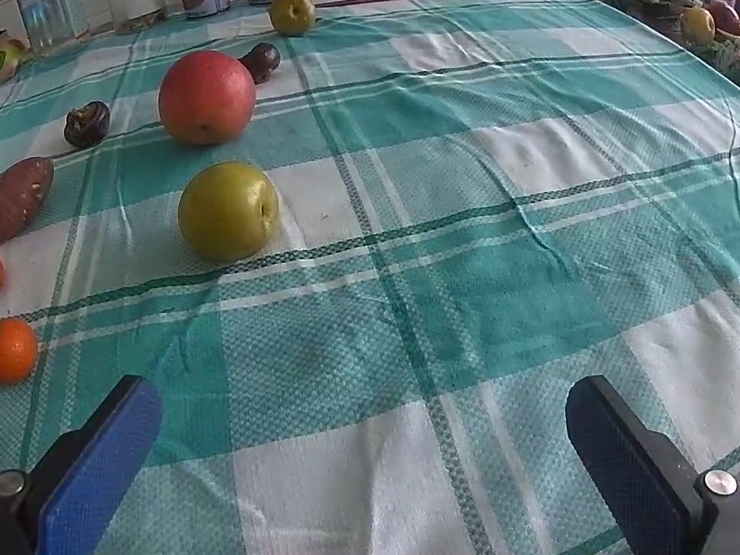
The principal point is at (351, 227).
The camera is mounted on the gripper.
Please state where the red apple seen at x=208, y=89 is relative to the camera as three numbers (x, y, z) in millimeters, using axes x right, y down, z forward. (-96, -94, 280)
